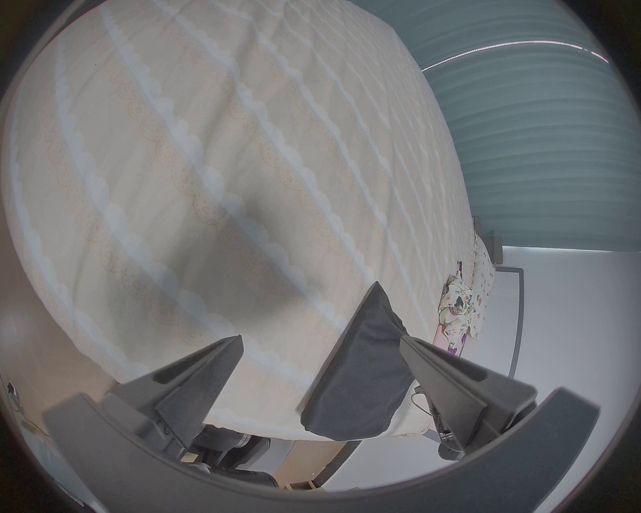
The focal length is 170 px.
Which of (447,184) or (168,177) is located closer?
(168,177)

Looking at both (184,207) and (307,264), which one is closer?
(184,207)

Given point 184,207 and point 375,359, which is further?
point 375,359

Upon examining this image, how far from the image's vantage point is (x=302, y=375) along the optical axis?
0.554 feet

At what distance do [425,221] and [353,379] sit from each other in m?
0.36

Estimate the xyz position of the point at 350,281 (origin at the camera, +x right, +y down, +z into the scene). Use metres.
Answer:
(0.039, 0.030, 0.211)

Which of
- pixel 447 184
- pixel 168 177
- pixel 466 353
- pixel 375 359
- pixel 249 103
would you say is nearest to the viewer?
pixel 168 177

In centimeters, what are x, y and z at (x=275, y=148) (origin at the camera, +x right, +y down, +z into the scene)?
(-4.1, -10.1, 14.5)

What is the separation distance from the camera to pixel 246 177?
0.430 ft

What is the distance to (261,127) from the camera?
133 millimetres

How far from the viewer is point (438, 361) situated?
0.184 ft

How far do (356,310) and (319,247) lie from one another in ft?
0.33

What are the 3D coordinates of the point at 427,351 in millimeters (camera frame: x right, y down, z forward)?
(50, 44, 66)

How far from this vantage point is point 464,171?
1080 mm

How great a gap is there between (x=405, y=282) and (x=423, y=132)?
1.449 feet

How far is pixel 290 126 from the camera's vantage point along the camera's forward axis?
15.2 cm

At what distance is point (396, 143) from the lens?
0.28 m

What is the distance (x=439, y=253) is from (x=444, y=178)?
0.29 m

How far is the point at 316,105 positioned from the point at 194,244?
0.20 m

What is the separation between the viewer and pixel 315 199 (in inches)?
6.86

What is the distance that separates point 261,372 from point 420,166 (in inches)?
19.12

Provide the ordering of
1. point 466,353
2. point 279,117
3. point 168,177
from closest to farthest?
point 168,177 → point 279,117 → point 466,353

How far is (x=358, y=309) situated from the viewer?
0.720ft
